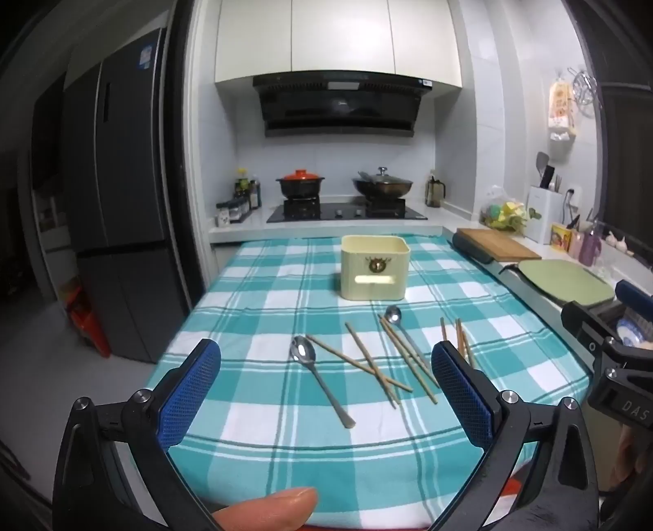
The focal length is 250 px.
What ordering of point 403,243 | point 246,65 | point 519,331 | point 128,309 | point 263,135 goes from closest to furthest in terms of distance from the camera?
point 519,331 < point 403,243 < point 246,65 < point 128,309 < point 263,135

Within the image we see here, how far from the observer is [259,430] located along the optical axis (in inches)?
11.05

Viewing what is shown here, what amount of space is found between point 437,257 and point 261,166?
114.9 cm

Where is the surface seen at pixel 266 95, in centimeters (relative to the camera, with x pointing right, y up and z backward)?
(-30.7, 88.7, -107.3)

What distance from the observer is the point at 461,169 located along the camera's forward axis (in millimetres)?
1150

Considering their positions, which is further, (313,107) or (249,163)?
(249,163)

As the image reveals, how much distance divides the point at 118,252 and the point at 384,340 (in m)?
1.270

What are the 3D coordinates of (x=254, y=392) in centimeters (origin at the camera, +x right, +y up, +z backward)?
(-11.1, -19.6, -34.5)

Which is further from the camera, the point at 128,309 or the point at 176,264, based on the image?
the point at 128,309

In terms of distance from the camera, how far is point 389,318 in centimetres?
51.2

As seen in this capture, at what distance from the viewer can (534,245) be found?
31.74 inches

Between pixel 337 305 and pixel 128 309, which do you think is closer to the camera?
pixel 337 305

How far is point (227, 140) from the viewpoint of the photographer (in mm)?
1182

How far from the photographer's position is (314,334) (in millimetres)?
485

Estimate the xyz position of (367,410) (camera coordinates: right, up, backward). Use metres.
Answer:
(0.058, -0.205, -0.314)

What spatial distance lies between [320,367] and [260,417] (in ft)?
0.449

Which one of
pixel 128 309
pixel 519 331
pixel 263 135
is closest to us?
pixel 519 331

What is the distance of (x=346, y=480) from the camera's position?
214mm

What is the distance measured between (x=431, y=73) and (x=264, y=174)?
3.704 feet

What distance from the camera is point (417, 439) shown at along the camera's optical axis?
0.258m

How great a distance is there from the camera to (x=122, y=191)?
2.751 feet

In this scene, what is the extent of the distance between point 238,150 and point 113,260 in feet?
3.186

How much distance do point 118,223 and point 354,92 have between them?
1363 millimetres
